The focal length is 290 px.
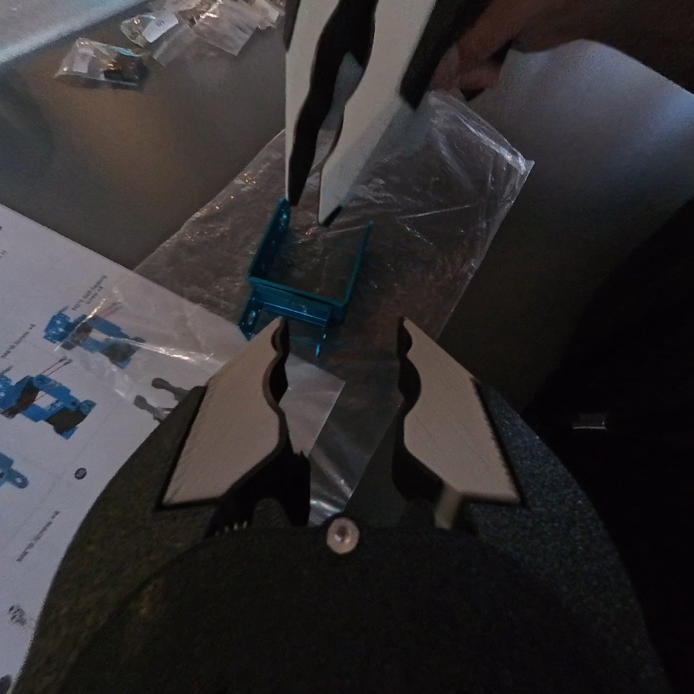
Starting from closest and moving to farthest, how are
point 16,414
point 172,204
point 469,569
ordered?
1. point 469,569
2. point 16,414
3. point 172,204

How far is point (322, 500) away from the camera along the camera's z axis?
147 millimetres

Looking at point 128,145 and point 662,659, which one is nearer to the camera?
point 662,659

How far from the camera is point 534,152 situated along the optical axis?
0.773ft

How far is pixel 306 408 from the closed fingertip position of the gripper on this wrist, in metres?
0.054

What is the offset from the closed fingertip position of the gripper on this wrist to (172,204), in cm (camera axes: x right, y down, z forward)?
(-11.6, -8.1, 4.1)

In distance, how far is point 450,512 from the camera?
0.214 ft

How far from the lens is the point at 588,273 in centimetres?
20.3

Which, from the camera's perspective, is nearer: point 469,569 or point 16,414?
point 469,569

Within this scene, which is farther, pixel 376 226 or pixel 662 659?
pixel 376 226

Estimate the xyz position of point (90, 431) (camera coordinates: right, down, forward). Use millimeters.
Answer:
(-130, 43, 148)

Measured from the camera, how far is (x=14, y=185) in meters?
0.188

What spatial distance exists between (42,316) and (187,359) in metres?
0.085

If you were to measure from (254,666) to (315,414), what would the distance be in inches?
4.78

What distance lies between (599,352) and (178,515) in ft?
0.698

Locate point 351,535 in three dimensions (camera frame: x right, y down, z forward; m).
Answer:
(0.001, 0.034, 0.053)

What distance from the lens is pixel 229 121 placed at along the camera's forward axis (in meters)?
0.220

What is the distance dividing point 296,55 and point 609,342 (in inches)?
8.66

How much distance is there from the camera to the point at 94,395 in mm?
153

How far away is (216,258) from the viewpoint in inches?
7.25

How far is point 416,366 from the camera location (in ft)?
0.329

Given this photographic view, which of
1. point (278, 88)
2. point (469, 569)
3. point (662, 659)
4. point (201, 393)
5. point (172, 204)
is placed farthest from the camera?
point (278, 88)

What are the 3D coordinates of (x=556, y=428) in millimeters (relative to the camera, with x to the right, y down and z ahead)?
(116, 45, 161)

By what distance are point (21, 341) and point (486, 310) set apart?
270mm

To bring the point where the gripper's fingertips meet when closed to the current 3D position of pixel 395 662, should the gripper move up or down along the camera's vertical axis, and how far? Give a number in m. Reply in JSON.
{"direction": "down", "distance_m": 0.056}

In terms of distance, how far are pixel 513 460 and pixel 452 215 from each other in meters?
0.189

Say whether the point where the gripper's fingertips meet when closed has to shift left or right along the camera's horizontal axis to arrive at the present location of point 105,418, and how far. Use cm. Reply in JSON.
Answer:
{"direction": "left", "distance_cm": 12.5}
